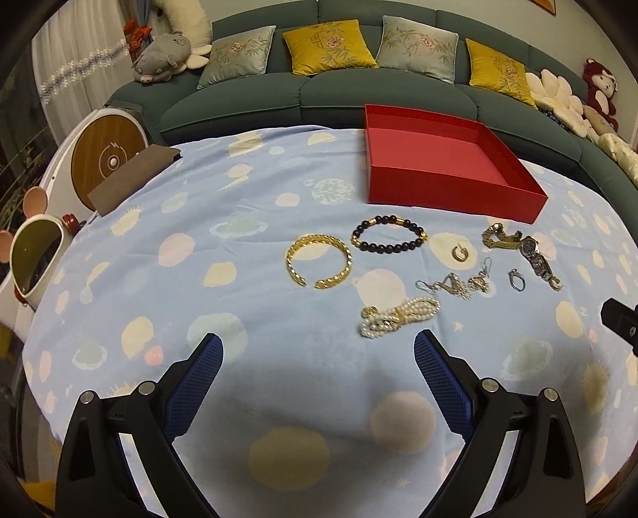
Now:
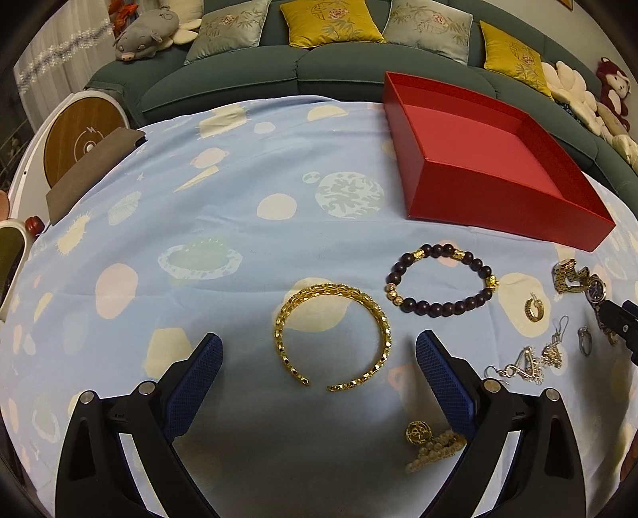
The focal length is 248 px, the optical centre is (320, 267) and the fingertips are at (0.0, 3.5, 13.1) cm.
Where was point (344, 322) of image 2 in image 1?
[326, 254]
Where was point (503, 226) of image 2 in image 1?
[441, 206]
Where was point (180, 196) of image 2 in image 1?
[221, 194]
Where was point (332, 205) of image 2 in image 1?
[321, 198]
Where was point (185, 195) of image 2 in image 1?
[225, 194]
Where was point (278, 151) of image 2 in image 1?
[288, 166]
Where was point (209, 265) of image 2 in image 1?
[247, 229]
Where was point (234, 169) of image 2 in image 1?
[259, 177]
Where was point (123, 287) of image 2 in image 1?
[181, 247]
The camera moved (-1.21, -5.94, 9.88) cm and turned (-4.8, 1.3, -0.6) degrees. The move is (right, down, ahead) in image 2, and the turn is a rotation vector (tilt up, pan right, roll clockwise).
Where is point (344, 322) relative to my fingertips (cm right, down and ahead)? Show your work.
Match in image 1: (326, 254)
Lens distortion: small
With the camera's turn undone = (326, 254) rotated by (4.8, -1.3, 0.6) degrees = (321, 233)
Disparity in y = 233 - 322 = -89 px
Pixels from centre = 233 - 267 = -34 px
Depth = (focal length × move down - pixels from centre × move ahead) / disparity = (248 × (-5.94) - (-34) × 9.88) / (-89) = (-1473.12 - (-335.92)) / (-89) = -1137.2 / (-89) = 12.8 cm
Right of the camera = (x - centre x) × depth / focal length = (344 - 320) × 12.8 / 248 = 1.2 cm
Down from the camera = (y - centre y) × depth / focal length = (322 - 267) × 12.8 / 248 = 2.8 cm
From the fingertips = (right, down, depth) - fingertips = (1.2, 2.8, 12.8) - (0.0, 3.5, 13.1) = (1.2, -0.7, -0.3) cm
Would the fingertips close on that exact spot? yes
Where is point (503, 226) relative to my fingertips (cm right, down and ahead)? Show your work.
Match in image 1: (441, 206)
Lens distortion: too large to triangulate
Depth by eye ≈ 14.7 cm
Right of the camera ≈ 13.7 cm
Down from the camera ≈ -3.1 cm
From the fingertips = (right, down, depth) - fingertips = (13.7, -3.1, 14.7) - (0.0, 3.5, 13.1) = (13.7, -6.6, 1.6) cm
Would the fingertips close on that exact spot? no
